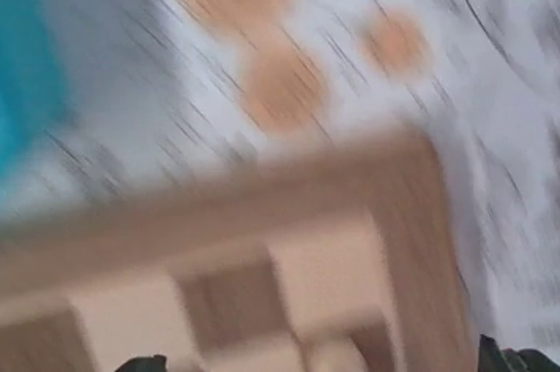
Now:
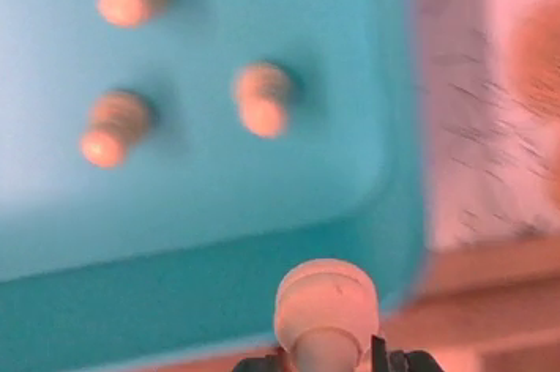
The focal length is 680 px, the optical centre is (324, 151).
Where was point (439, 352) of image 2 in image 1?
[130, 278]
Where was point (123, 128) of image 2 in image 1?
out of view
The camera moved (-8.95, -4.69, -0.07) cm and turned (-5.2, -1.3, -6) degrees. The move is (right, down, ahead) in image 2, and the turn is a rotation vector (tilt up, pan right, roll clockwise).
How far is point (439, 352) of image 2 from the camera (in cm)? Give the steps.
In image 1: (130, 278)
Lens distortion: small
Without the rotation = (130, 278) rotated by (5.2, 1.3, 6) degrees = (140, 195)
Disparity in x = 140 - 439 = -299 px
Pixels from centre = 140 - 324 = -184 px
Depth = (focal length * move right - pixels from centre * move ahead) / disparity = (680 * (-8.95) - (-184) * (-0.07)) / (-299) = (-6086 - 12.88) / (-299) = -6098.88 / (-299) = 20.4 cm
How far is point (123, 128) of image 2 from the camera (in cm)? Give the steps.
In image 1: out of view, so can't triangulate
Depth by eye: about 17.6 cm
